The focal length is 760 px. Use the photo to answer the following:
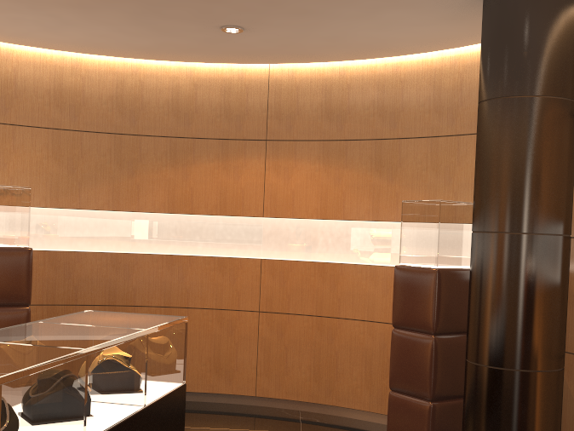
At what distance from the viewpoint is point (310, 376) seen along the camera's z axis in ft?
23.4

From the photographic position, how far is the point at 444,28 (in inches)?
229

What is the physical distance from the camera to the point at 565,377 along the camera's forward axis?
214 inches

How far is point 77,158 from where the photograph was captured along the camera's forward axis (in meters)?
7.22

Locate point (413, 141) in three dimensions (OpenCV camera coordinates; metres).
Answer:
(1.12, -0.65, 6.73)

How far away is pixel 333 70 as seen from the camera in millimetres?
7171

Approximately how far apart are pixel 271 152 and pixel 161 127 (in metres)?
1.10

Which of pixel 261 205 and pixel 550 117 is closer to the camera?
pixel 550 117

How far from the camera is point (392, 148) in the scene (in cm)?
685

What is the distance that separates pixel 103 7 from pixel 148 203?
7.39 ft

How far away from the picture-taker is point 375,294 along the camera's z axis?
271 inches

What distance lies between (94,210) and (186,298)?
123 cm

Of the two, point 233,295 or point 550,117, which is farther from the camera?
point 233,295

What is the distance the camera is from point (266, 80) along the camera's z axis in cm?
737

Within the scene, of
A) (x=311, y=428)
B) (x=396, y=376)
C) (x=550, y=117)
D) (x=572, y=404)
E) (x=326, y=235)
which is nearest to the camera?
(x=550, y=117)

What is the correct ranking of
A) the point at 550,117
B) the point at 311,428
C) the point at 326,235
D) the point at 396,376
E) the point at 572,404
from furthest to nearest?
the point at 326,235, the point at 311,428, the point at 396,376, the point at 572,404, the point at 550,117

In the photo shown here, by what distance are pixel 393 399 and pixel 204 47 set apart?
341 centimetres

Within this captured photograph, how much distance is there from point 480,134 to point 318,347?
3.01m

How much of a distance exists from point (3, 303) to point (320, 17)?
3.39m

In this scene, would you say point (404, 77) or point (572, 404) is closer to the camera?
point (572, 404)

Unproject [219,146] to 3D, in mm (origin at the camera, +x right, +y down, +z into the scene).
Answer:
(-661, -676, 7409)

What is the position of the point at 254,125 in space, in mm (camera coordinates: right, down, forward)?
(-319, -869, 7376)

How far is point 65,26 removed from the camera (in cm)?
621
